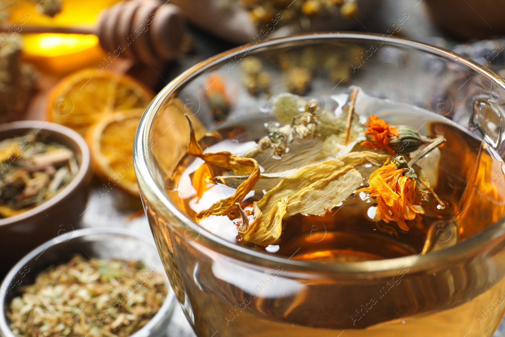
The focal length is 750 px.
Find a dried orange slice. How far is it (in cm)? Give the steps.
Location: (94, 98)
Edge pixels: (47, 107), (148, 89)
Apparent span = sqrt((148 - 47)^2 + (107 - 89)^2) = 103 px
Physical span ≈ 5.5 cm
Depth = focal length * physical span / apparent span = 750 * 5.5 / 103 = 40.0 cm
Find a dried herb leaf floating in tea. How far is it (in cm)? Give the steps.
Location: (306, 194)
Edge pixels: (240, 235), (375, 153)
Apparent span = sqrt((375 - 240)^2 + (235 - 153)^2) = 158 px
Physical span ≈ 3.9 cm
Depth = focal length * physical span / apparent span = 750 * 3.9 / 158 = 18.5 cm
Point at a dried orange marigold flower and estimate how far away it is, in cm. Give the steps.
Location: (395, 194)
Edge pixels: (378, 167), (408, 230)
Apparent span = sqrt((408 - 378)^2 + (230 - 167)^2) = 70 px
Physical span ≈ 1.6 cm
Depth = focal length * physical span / apparent span = 750 * 1.6 / 70 = 17.1 cm
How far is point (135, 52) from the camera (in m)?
0.402
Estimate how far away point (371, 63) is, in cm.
20.8
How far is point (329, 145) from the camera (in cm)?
20.1
